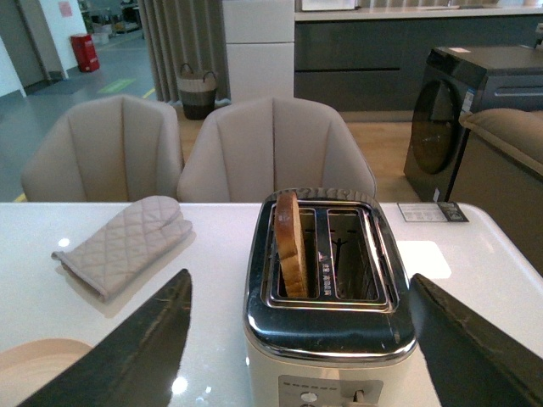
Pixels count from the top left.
Fingertips to the bread at (287, 224), what's the distance, in inches?
Answer: My estimate: 8.8 inches.
